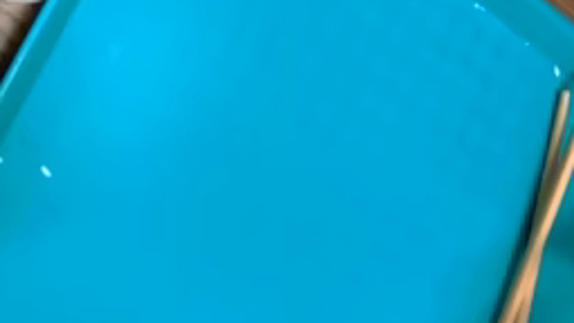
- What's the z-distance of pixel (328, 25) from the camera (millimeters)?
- 353 millimeters
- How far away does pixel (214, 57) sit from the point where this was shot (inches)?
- 12.8 inches
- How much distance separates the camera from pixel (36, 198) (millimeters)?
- 295 millimeters
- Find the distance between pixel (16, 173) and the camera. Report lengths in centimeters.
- 28.8 centimeters
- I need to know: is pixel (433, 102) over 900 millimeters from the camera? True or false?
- False
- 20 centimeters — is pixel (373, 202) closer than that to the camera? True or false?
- False
